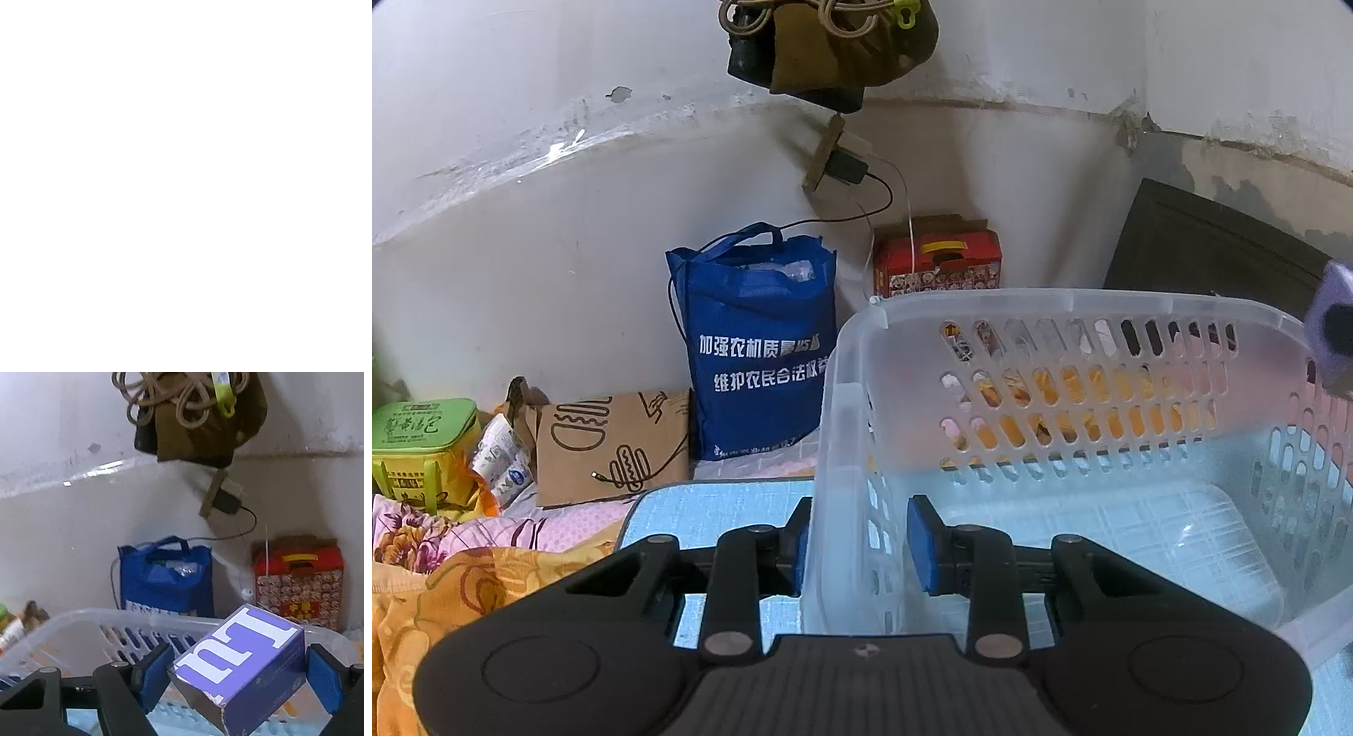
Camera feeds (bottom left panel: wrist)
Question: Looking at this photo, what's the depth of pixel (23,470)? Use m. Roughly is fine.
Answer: 0.88 m.

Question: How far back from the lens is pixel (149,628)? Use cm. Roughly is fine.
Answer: 28 cm.

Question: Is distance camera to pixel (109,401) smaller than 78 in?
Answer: Yes.

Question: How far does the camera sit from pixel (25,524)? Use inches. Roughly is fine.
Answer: 36 in.

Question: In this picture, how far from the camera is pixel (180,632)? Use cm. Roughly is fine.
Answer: 27 cm.

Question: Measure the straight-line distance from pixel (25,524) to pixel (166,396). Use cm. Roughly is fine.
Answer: 59 cm.

